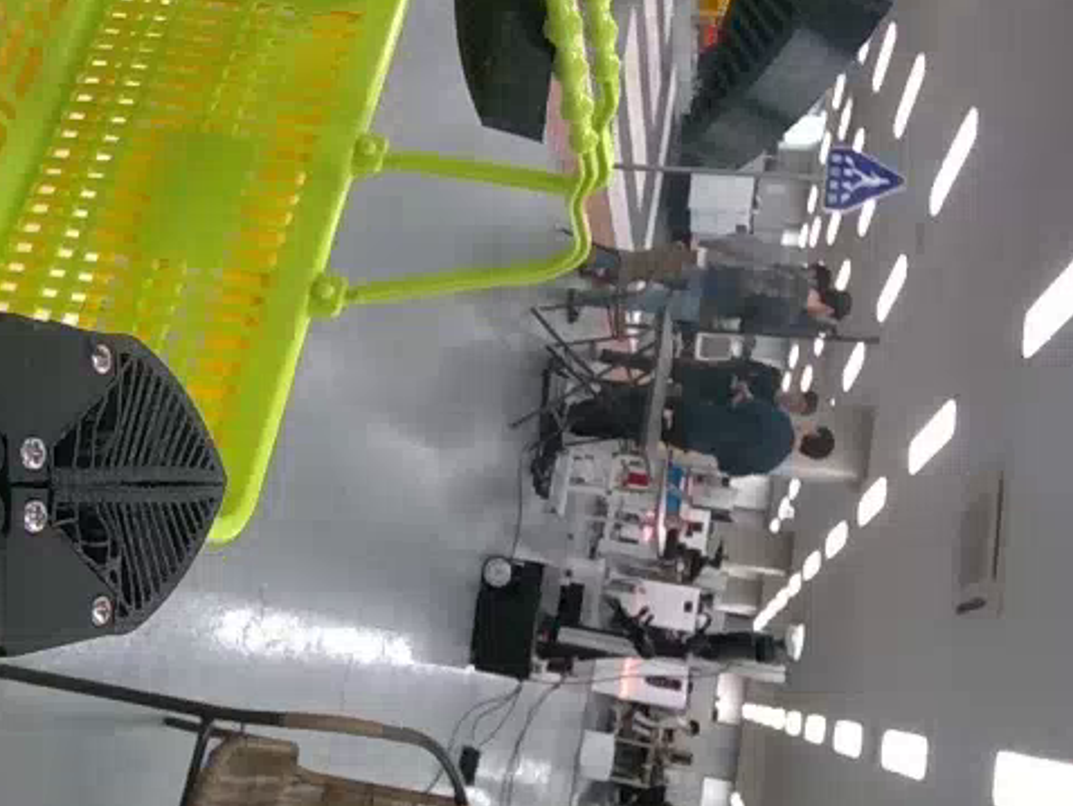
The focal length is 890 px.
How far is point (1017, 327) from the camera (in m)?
5.06
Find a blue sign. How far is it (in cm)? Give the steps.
Pixel: (858, 181)
Endpoints: (826, 176), (900, 185)
Apparent size = √((900 - 826)² + (185 - 176)²) = 75 px
Actual size ≈ 45.9 cm
Depth = focal length × actual size / apparent size = 890 × 45.9 / 75 = 544.7 cm
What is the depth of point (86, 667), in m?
1.69
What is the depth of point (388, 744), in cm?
349.7
